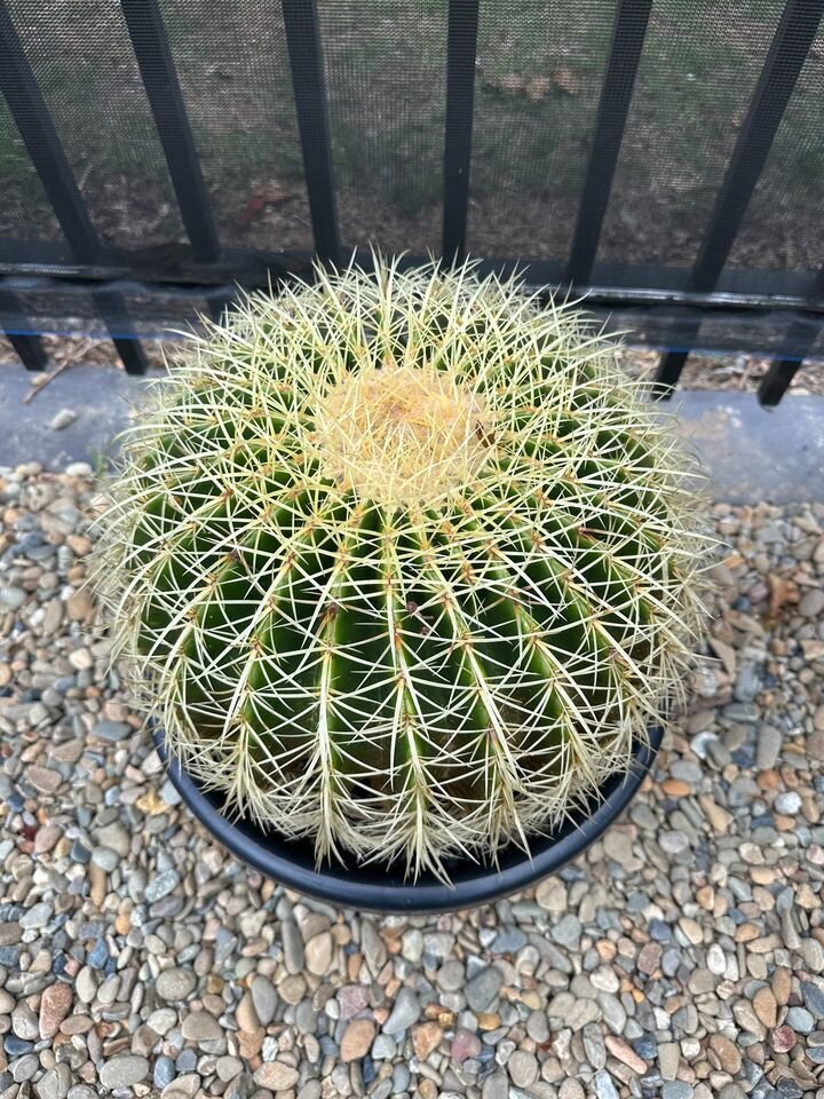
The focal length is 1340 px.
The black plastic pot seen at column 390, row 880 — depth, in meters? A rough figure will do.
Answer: 1.01 meters
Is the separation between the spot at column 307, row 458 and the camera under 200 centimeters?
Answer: Yes
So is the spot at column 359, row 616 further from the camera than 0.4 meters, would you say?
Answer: Yes
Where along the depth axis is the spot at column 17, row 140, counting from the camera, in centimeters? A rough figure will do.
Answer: 134 centimeters
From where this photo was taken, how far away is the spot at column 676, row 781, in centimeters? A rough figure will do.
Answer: 123 centimeters
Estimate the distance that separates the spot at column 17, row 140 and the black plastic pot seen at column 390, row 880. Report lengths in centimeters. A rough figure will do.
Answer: 83 centimeters
